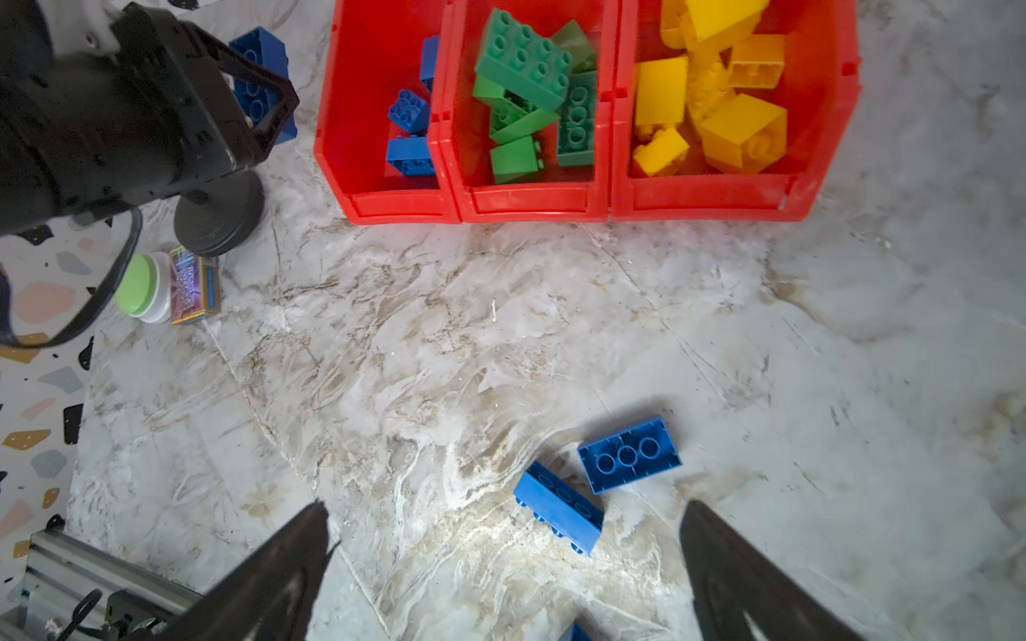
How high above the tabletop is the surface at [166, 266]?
1.5 centimetres
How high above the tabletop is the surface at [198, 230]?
3.3 centimetres
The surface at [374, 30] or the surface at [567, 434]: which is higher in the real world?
the surface at [374, 30]
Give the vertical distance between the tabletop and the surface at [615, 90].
7.7 centimetres
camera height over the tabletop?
29.6 centimetres
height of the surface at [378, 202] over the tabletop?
4.0 centimetres
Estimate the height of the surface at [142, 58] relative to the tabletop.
20.7 centimetres
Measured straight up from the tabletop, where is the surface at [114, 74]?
21.2 centimetres
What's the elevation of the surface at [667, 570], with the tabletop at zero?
0.0 centimetres
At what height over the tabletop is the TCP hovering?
20.2 centimetres
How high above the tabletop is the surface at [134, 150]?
20.4 centimetres
